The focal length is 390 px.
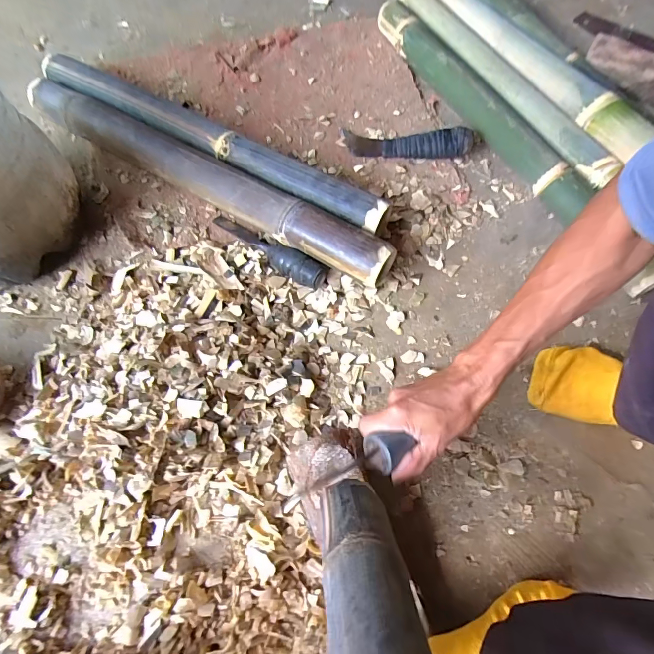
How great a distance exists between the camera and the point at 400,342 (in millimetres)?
514

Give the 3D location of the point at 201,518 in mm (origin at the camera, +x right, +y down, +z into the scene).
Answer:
(-138, 210, 431)

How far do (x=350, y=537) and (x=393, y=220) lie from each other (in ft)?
1.422

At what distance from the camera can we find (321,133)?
2.101 ft

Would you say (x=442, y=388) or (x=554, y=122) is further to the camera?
(x=554, y=122)

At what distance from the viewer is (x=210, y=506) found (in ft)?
1.424

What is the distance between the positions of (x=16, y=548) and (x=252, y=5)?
97.9 centimetres

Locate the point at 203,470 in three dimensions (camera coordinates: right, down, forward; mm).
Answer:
(-136, 157, 429)

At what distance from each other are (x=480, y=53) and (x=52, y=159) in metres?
0.656

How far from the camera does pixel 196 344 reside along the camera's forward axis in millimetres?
485

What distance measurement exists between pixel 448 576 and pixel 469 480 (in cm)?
9.9

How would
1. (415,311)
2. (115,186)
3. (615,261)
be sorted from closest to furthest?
(615,261)
(415,311)
(115,186)

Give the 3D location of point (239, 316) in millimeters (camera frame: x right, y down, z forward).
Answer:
(-114, -14, 509)

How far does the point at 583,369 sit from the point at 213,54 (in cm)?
79.8

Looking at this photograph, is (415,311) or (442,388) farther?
(415,311)

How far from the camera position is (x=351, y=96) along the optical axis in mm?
678

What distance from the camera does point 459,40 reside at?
656mm

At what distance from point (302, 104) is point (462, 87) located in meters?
0.261

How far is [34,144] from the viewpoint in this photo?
0.474 m

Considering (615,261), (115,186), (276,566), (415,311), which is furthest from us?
(115,186)

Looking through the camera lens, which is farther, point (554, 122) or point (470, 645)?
point (554, 122)

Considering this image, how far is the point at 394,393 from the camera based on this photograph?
389 millimetres

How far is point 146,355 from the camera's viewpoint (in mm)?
484
